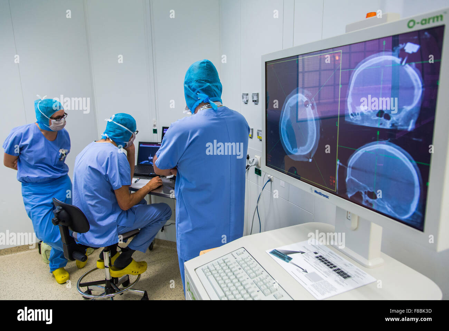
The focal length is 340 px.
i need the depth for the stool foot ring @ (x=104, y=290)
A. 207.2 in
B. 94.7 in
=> B
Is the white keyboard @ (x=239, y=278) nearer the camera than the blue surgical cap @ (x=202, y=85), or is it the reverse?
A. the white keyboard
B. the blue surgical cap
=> A
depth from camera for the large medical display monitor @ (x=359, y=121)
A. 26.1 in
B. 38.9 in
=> B
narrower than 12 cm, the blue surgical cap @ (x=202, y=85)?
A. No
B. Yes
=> A
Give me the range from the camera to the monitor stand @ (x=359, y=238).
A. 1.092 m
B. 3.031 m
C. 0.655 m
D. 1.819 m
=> A
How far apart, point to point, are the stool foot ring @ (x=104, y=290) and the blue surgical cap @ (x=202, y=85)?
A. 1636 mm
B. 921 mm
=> A
